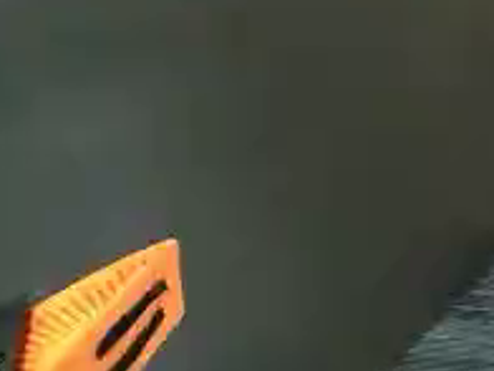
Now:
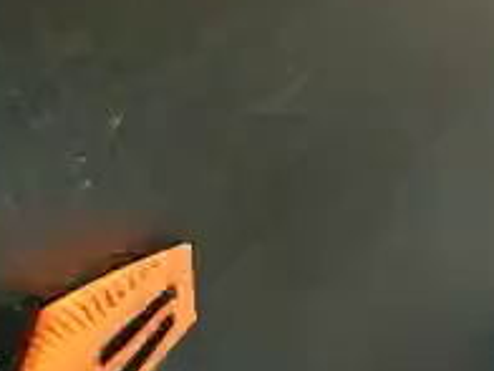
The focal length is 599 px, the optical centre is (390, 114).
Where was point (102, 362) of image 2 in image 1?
on the gripper
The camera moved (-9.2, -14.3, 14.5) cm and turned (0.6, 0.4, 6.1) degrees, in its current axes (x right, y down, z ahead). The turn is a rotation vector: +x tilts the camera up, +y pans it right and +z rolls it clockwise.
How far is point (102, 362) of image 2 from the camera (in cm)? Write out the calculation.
In image 1: it moves with the camera, so can't triangulate
Depth: about 14.3 cm
